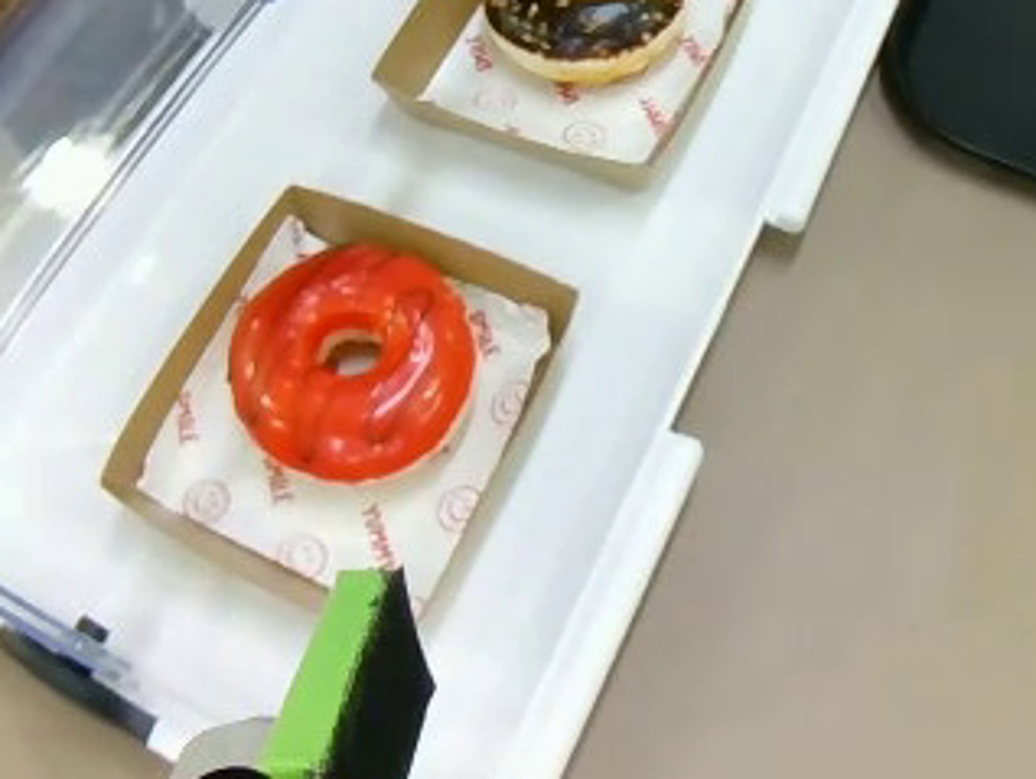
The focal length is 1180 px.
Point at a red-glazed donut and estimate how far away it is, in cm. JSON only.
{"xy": [333, 425], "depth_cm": 39.9}
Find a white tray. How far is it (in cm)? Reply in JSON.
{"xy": [535, 604], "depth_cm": 39.6}
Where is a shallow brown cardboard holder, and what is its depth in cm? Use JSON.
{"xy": [333, 220], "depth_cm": 46.0}
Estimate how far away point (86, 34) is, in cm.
29.6
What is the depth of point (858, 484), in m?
0.428
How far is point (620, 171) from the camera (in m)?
0.475
